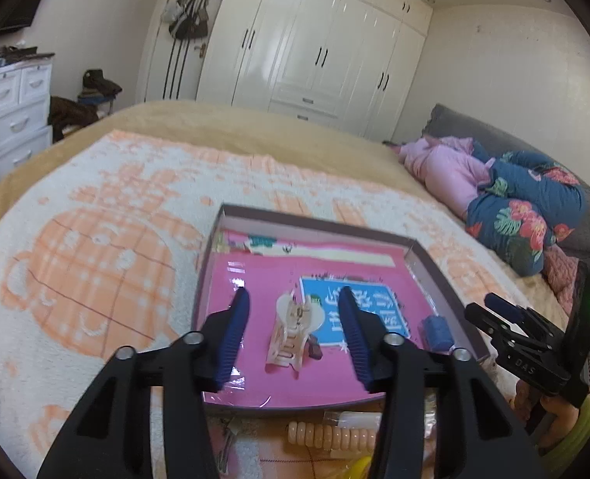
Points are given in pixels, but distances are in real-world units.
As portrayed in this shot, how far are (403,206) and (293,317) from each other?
1.709 ft

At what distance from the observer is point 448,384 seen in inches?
2.17

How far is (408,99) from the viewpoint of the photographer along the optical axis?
234.0 cm

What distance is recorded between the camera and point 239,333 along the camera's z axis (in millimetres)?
94

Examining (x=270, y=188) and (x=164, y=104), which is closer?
(x=270, y=188)

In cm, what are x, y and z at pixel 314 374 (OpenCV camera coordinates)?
(1.6, 11.2, 17.5)

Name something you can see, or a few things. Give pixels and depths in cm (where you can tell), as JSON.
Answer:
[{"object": "peach spiral hair tie", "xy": [331, 434]}, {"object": "orange-patterned blanket", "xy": [91, 260], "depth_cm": 18.1}, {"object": "shallow box", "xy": [211, 256]}]

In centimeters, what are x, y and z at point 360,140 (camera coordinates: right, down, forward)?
(45.4, -68.2, 150.8)

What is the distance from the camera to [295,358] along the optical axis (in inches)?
6.83

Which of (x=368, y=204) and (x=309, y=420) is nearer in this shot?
(x=309, y=420)

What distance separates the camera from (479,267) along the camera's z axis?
432mm

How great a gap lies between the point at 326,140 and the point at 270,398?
1.094m

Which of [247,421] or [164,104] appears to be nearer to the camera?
[247,421]

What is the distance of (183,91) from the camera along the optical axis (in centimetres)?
232.0

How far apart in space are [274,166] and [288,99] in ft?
7.256

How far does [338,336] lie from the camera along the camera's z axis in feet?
0.696

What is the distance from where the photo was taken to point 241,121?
3.105 feet

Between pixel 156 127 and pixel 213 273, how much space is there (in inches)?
24.64
